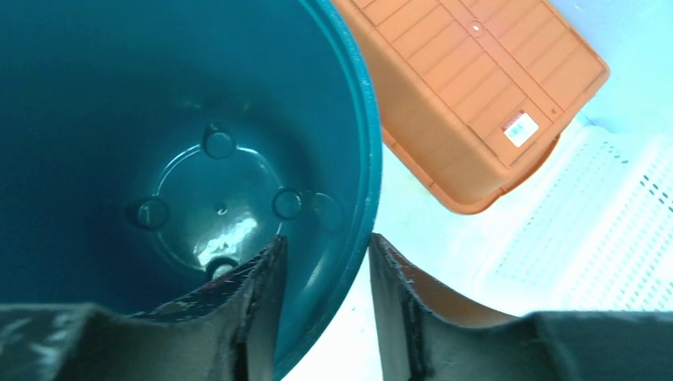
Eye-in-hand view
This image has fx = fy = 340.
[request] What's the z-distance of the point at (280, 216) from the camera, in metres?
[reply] The depth is 0.403 metres.
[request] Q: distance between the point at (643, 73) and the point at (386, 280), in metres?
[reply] It comes to 0.548 metres.
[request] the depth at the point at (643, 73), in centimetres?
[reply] The depth is 43.9 centimetres.
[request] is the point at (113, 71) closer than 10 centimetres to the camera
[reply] no
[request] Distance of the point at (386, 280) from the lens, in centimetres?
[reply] Approximately 9.2 centimetres.
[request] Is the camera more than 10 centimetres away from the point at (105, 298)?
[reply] yes
